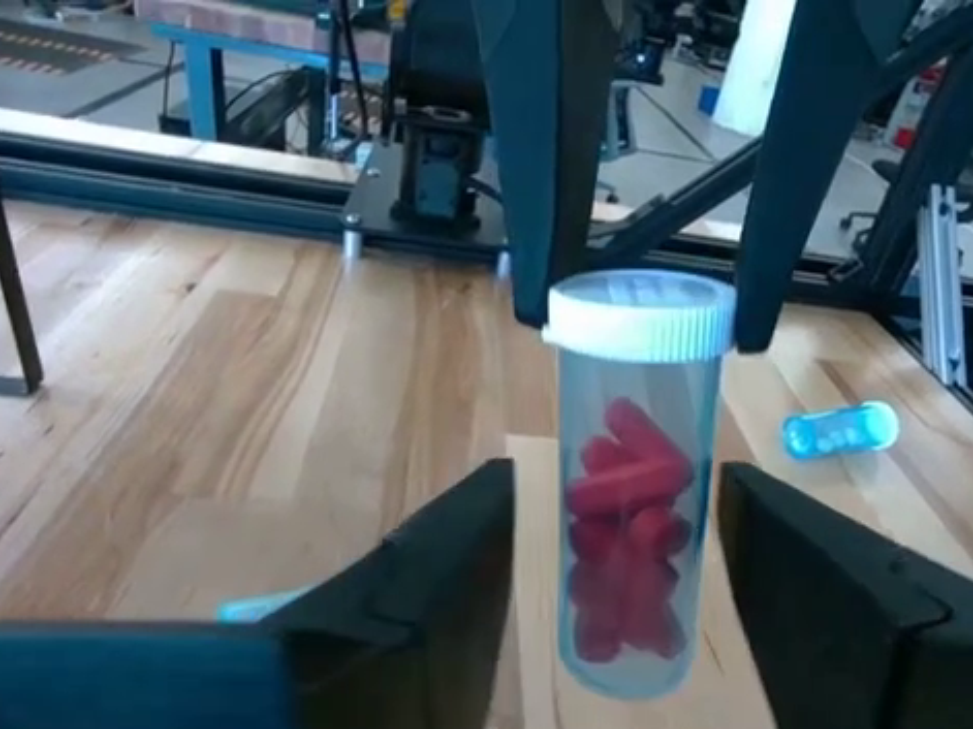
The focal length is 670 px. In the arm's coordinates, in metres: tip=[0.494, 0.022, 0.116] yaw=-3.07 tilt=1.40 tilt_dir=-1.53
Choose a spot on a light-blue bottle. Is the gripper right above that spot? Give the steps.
Light-blue bottle: at (850, 430)
Spot straight below the gripper: (630, 493)
Error right in the image ≈ 0.164 m
Error up in the image ≈ 0.216 m
Image right, in the arm's axes = (cos(yaw), sin(yaw)) = (cos(-3.07), sin(-3.07)) = (-0.997, -0.072)
Image up, in the arm's axes = (-sin(yaw), cos(yaw)) = (0.072, -0.997)
Move = error right * image right + error up * image up = 0.164 * (-0.997, -0.072) + 0.216 * (0.072, -0.997) = (-0.148, -0.227) m
Target = tip + move = (0.494, 0.022) + (-0.148, -0.227) = (0.346, -0.205) m
Distance to move = sqrt((-0.148)^2 + (-0.227)^2) = 0.271 m
Lined up (within 0.02 m)? 0.271 >= 0.02, so no
